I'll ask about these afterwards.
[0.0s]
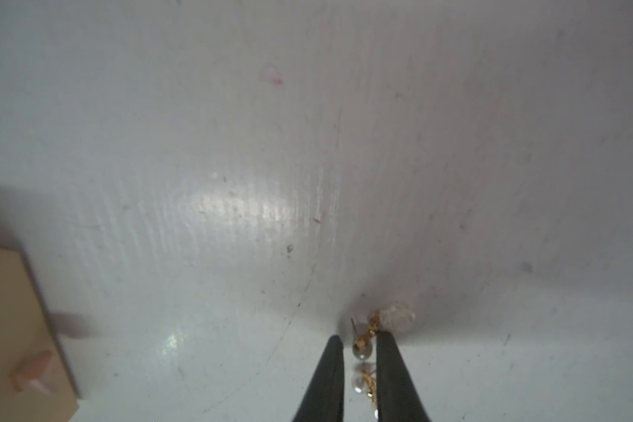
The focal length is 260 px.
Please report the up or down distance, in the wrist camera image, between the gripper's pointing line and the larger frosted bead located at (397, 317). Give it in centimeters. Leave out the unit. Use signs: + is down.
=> -1.1
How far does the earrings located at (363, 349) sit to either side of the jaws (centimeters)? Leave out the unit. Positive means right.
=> 0.6
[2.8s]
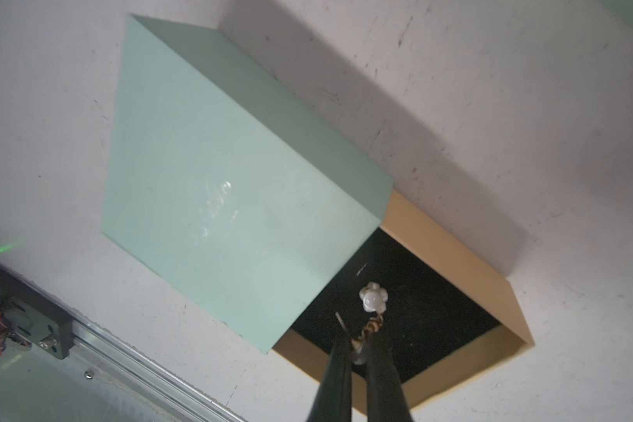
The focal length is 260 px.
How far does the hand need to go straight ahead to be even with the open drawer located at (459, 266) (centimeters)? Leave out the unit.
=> 1.5
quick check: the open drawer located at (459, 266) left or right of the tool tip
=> right
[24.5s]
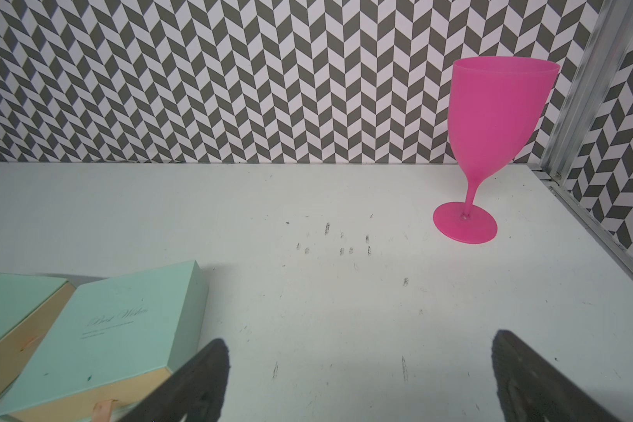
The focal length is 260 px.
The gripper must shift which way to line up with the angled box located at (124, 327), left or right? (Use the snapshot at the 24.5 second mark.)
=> left
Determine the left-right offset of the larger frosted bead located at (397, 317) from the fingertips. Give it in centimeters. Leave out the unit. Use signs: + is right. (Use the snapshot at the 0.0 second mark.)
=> 1.8
